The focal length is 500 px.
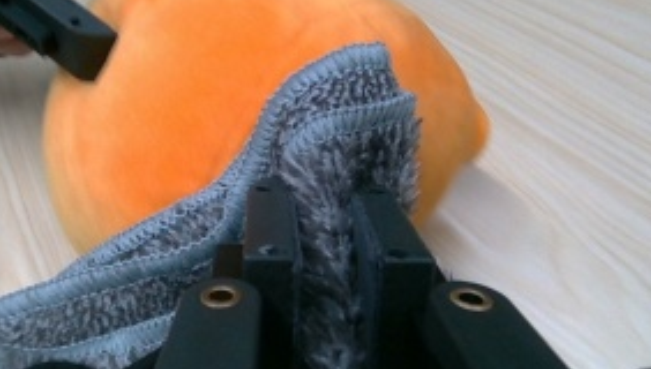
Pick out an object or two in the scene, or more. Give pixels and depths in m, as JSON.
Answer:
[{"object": "ball", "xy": [218, 54], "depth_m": 0.141}]

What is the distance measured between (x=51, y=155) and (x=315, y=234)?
10.7 centimetres

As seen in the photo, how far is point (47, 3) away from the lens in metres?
0.138

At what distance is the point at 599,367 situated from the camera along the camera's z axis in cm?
15.6

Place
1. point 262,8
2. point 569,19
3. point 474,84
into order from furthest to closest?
1. point 569,19
2. point 474,84
3. point 262,8

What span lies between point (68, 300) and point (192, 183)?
0.053m

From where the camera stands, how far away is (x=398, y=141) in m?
0.099

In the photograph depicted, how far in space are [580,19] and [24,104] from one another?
0.305 m

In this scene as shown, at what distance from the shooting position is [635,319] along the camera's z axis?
166 mm

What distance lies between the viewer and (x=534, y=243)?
7.34 inches

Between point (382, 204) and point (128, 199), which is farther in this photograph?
point (128, 199)

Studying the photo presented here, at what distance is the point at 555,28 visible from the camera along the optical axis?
0.910 ft

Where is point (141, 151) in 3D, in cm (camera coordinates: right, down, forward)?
(-5.4, -1.0, 14.1)

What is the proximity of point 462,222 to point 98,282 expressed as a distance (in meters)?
0.140

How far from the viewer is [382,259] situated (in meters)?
0.073

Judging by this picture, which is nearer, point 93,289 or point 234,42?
point 93,289

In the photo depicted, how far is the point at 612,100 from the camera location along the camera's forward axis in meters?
0.236

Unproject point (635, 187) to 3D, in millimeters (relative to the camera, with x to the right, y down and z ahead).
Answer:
(115, 1, 202)
